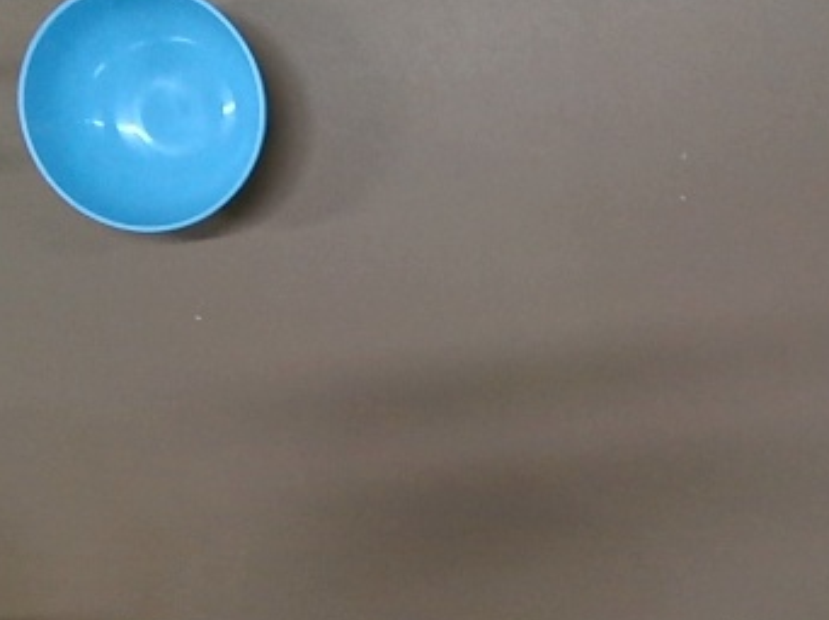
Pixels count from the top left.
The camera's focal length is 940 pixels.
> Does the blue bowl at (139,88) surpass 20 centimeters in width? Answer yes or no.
No.
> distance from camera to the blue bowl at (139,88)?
Roughly 54.3 centimeters.
